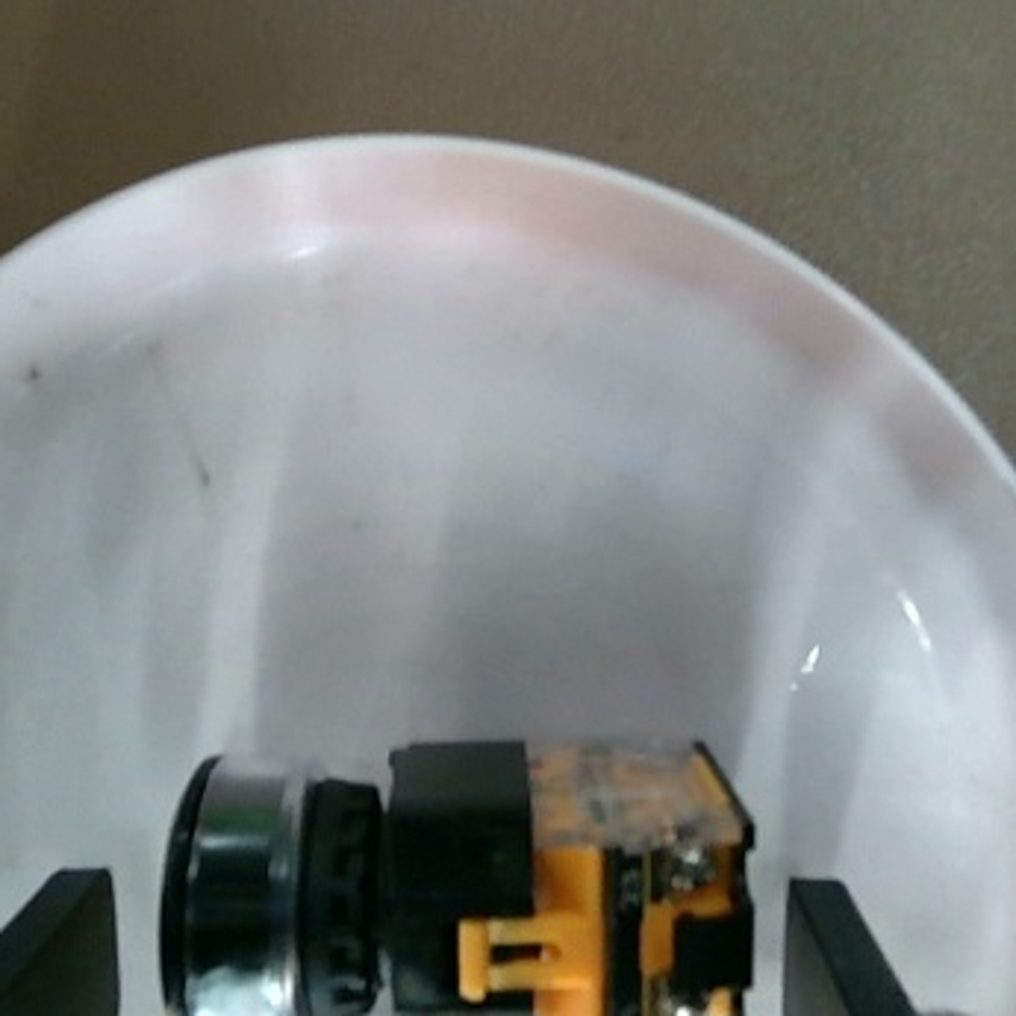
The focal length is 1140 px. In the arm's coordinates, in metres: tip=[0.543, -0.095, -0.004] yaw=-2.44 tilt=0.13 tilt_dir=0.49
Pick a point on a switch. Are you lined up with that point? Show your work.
Switch: pixel (457, 905)
Where the gripper would land: (462, 905)
Gap right in the image ≈ 0.006 m
Gap up in the image ≈ 0.017 m
Image right, in the arm's axes = (cos(yaw), sin(yaw)) = (cos(-2.44), sin(-2.44)) = (-0.764, -0.645)
Image up, in the arm's axes = (-sin(yaw), cos(yaw)) = (0.645, -0.764)
Move = gap right × image right + gap up × image up = 0.006 × (-0.764, -0.645) + 0.017 × (0.645, -0.764) = (0.006, -0.017) m
New position = tip + move = (0.543, -0.095) + (0.006, -0.017) = (0.549, -0.112) m
Distance to move = √(0.006² + (-0.017)²) = 0.018 m
Lined up (within 0.02 m)? 0.018 < 0.02, so yes
